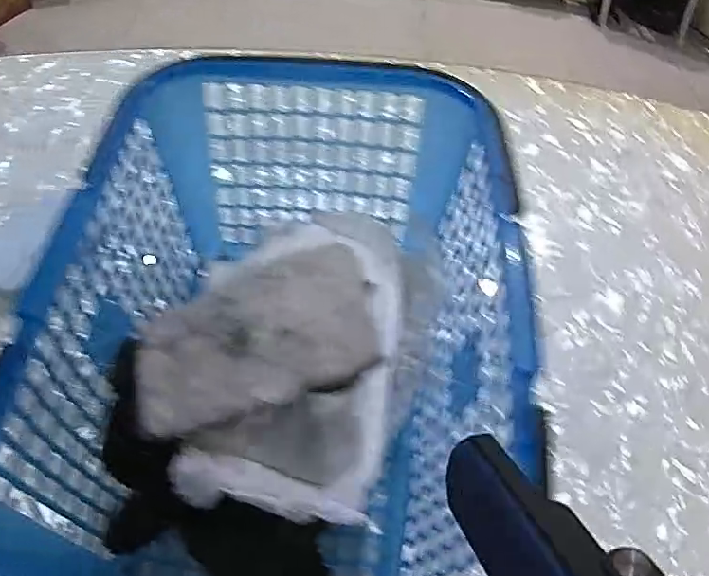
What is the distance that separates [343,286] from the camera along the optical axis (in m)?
0.24

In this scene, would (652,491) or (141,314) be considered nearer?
(141,314)

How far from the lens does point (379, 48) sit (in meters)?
1.27

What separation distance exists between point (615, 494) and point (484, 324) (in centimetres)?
15.3

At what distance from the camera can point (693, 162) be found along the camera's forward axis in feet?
1.54

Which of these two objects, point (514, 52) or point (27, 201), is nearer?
point (27, 201)

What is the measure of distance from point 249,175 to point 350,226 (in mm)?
73

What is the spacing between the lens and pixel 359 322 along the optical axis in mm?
225

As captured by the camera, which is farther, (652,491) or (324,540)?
(652,491)

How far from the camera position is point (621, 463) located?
30.4cm

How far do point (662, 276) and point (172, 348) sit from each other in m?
0.35

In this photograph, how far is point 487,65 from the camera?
1.28m

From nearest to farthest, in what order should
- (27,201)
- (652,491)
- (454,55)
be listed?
(652,491), (27,201), (454,55)

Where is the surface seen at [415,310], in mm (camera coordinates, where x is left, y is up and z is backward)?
(-30, -11, -278)

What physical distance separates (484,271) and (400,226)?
0.11m

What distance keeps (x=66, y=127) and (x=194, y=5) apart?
1118mm

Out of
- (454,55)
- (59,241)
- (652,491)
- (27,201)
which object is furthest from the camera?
(454,55)

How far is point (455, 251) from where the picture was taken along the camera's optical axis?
29.0cm

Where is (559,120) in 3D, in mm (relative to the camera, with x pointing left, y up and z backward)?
(-187, 142, -479)

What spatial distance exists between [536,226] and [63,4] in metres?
1.56

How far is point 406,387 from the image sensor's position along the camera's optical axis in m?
0.28

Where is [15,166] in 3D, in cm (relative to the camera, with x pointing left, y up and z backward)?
(27.1, 10.1, -40.7)

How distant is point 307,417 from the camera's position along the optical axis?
0.723 feet
